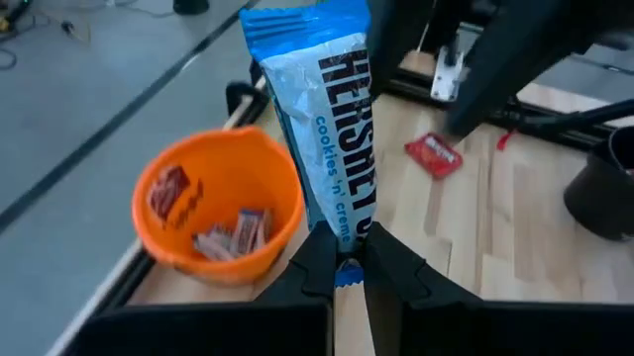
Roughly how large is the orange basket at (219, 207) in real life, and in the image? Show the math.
Real span ≈ 16.8 cm
Edges: (173, 267), (267, 134)
Apparent span = sqrt((267 - 173)^2 + (267 - 134)^2) = 163 px
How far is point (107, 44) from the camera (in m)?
2.058
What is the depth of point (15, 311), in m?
1.112
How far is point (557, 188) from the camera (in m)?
0.530
